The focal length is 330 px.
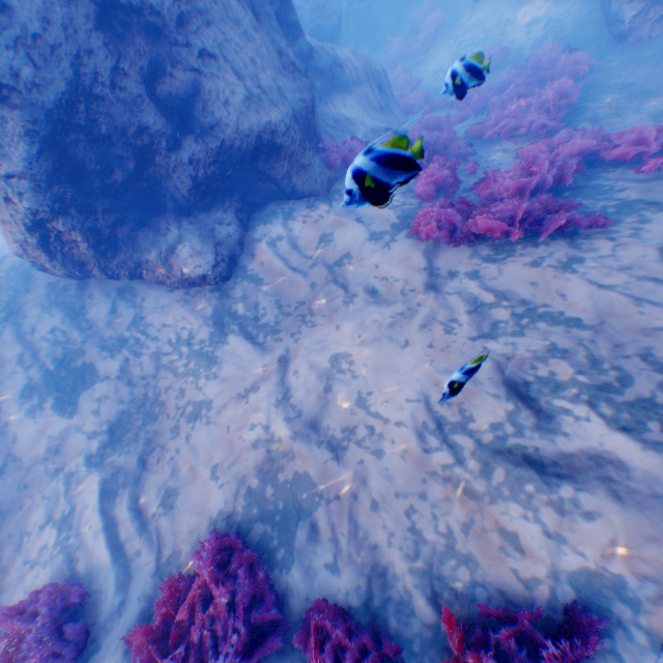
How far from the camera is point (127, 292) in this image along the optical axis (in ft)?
24.1

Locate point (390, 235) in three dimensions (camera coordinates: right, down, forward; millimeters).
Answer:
(1104, -1807, 6250)

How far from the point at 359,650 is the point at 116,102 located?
8.24 m

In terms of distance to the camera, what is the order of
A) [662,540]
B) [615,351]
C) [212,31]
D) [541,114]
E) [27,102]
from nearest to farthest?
[662,540]
[615,351]
[27,102]
[212,31]
[541,114]

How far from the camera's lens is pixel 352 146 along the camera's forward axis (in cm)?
809

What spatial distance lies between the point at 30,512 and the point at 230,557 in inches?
165

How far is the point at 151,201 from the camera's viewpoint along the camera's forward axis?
717 cm

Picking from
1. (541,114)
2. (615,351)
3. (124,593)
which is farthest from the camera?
(541,114)

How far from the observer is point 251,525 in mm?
4098

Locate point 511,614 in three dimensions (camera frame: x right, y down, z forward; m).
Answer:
(1.48, 2.33, 2.73)

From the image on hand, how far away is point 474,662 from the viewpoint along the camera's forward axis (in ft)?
8.40

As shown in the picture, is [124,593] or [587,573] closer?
[587,573]

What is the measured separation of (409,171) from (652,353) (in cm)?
338

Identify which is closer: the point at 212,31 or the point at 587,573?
the point at 587,573

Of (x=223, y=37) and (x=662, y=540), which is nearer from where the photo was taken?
(x=662, y=540)

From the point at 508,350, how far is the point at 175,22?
25.2 ft

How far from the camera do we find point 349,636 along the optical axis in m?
3.00

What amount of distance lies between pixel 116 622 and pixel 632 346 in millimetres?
6846

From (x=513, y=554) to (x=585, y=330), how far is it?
2.60 meters

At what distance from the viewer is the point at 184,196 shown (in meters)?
6.85

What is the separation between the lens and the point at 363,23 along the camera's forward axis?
17.4 meters

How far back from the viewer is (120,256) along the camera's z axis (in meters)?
6.90

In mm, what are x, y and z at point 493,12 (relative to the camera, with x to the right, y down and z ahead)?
(6805, -13371, 13914)
